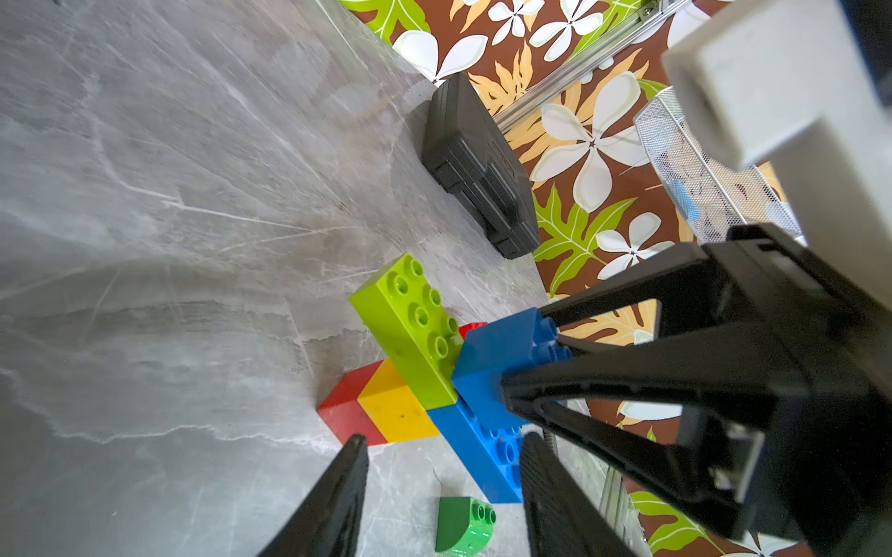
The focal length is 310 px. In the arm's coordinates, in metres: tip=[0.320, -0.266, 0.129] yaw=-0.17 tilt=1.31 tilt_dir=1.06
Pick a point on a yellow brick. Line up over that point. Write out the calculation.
Yellow brick: at (395, 410)
Spot straight below the gripper: (258, 487)
Offset right in the image ≈ 0.029 m
Offset up in the image ≈ 0.029 m
Image right, in the arm's axes = (cos(yaw), sin(yaw)) = (cos(-0.17), sin(-0.17)) = (0.986, -0.169)
Image up, in the arm's axes = (-sin(yaw), cos(yaw)) = (0.169, 0.986)
Move = offset right · image right + offset up · image up = 0.029 · (0.986, -0.169) + 0.029 · (0.169, 0.986) = (0.033, 0.024) m
Goal = tip + move = (0.320, -0.266) + (0.033, 0.024) = (0.353, -0.242) m
Distance to move = √(0.033² + 0.024²) = 0.041 m
Lined up to begin with (within 0.02 m)? 0.041 ≥ 0.02, so no
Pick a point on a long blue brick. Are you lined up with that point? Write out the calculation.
Long blue brick: at (482, 457)
Spot straight below the gripper: (258, 487)
Offset right in the image ≈ 0.060 m
Offset up in the image ≈ 0.009 m
Image right, in the arm's axes = (cos(yaw), sin(yaw)) = (cos(-0.17), sin(-0.17)) = (0.986, -0.169)
Image up, in the arm's axes = (-sin(yaw), cos(yaw)) = (0.169, 0.986)
Move = offset right · image right + offset up · image up = 0.060 · (0.986, -0.169) + 0.009 · (0.169, 0.986) = (0.061, -0.001) m
Goal = tip + move = (0.320, -0.266) + (0.061, -0.001) = (0.381, -0.267) m
Distance to move = √(0.061² + (-0.001)²) = 0.061 m
Lined up (within 0.02 m)? 0.061 ≥ 0.02, so no
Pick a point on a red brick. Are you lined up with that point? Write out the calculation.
Red brick: at (344, 407)
Spot straight below the gripper: (258, 487)
Offset right in the image ≈ 0.022 m
Offset up in the image ≈ 0.035 m
Image right, in the arm's axes = (cos(yaw), sin(yaw)) = (cos(-0.17), sin(-0.17)) = (0.986, -0.169)
Image up, in the arm's axes = (-sin(yaw), cos(yaw)) = (0.169, 0.986)
Move = offset right · image right + offset up · image up = 0.022 · (0.986, -0.169) + 0.035 · (0.169, 0.986) = (0.028, 0.031) m
Goal = tip + move = (0.320, -0.266) + (0.028, 0.031) = (0.348, -0.235) m
Distance to move = √(0.028² + 0.031²) = 0.042 m
Lined up (within 0.02 m)? 0.042 ≥ 0.02, so no
